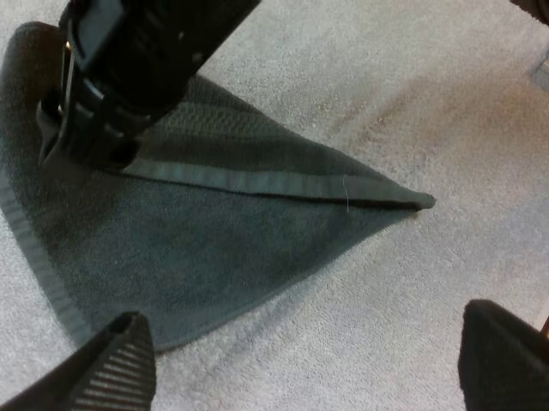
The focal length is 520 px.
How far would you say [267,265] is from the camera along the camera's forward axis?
371 mm

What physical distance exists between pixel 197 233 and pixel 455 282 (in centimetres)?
19.5

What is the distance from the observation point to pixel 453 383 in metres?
0.36

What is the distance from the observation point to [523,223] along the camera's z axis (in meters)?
0.43

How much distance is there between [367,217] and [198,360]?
0.17 m

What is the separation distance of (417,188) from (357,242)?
78 mm

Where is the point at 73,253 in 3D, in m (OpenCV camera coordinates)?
(-0.143, 0.026, 0.354)

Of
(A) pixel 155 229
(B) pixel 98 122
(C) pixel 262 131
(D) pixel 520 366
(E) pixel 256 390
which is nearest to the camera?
(D) pixel 520 366

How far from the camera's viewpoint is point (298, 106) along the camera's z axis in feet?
1.48

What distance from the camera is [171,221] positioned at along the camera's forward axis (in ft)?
1.23

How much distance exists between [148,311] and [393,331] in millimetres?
167

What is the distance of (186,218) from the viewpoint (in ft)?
1.24

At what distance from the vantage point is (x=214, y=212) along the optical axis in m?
0.38

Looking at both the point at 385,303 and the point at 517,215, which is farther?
the point at 517,215

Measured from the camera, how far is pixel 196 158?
1.320 feet

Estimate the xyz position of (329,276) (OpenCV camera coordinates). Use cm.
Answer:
(3.2, 4.4, 37.8)

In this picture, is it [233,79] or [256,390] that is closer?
[256,390]

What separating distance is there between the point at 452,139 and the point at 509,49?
0.491 feet

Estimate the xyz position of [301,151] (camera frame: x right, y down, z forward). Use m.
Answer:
(0.012, -0.051, 0.416)

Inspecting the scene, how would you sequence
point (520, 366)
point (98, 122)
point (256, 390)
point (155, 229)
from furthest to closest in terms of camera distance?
point (155, 229)
point (256, 390)
point (98, 122)
point (520, 366)

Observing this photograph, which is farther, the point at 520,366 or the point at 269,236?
the point at 269,236

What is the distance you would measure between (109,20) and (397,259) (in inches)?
10.17

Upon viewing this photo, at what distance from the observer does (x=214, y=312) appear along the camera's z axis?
34.9 centimetres
